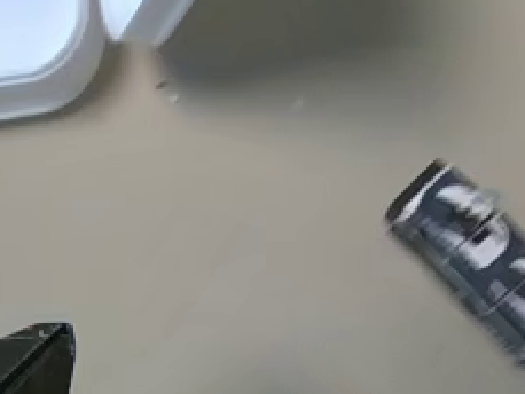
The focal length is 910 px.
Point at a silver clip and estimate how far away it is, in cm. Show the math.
Position in the image: (487, 257)
Edge pixels: (451, 293), (520, 229)
Size in the image = sqrt((520 - 451)^2 + (293 - 229)^2) = 94 px
Real size: about 1.9 cm
Distance = focal length * real size / size in the image = 910 * 1.9 / 94 = 18.4 cm
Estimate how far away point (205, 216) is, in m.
0.196
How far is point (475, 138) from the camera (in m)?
0.195
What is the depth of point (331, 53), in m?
0.200
